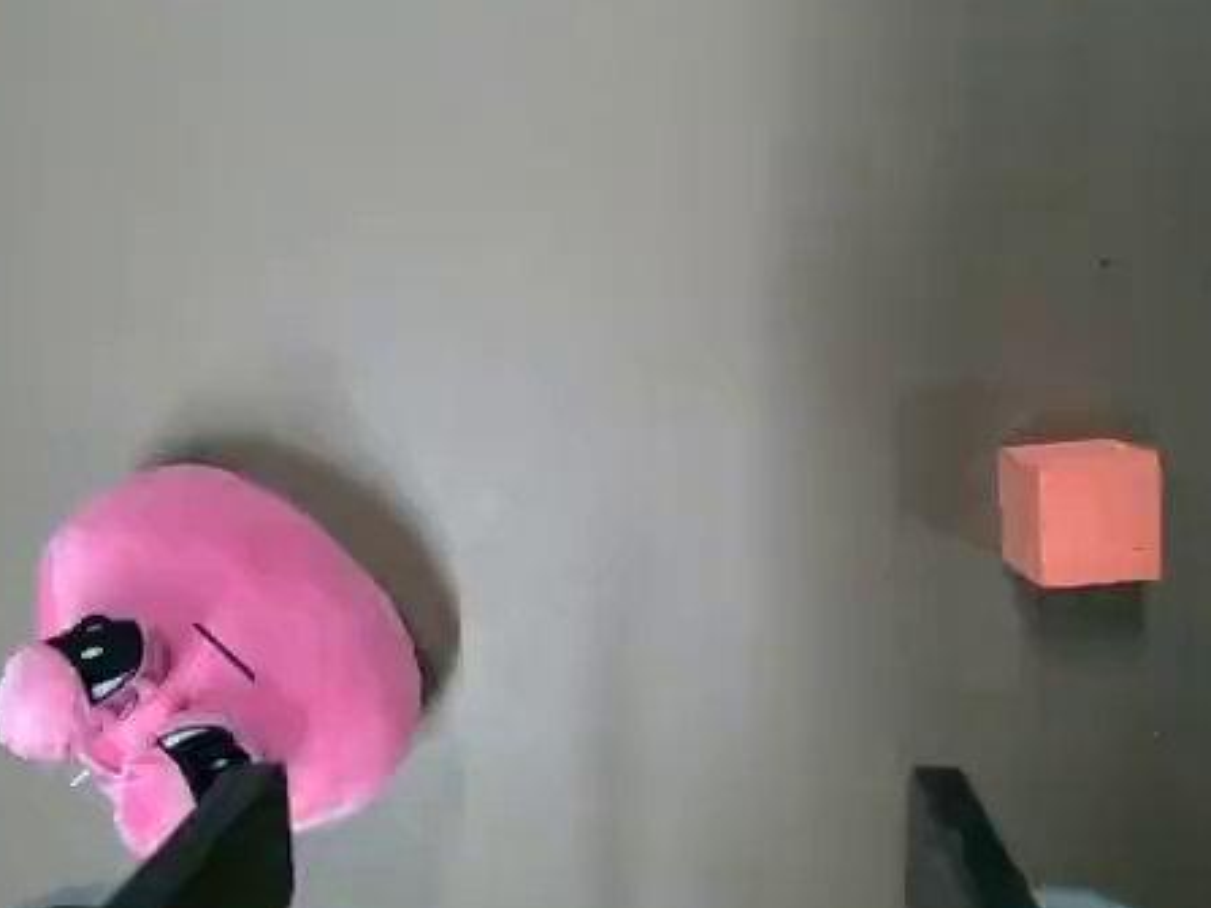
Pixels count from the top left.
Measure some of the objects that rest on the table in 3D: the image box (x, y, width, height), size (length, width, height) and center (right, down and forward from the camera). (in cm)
orange cube: [997, 439, 165, 149]; [6.9, 6.7, 6.2]; [23.5, 2.6, 52.4] cm

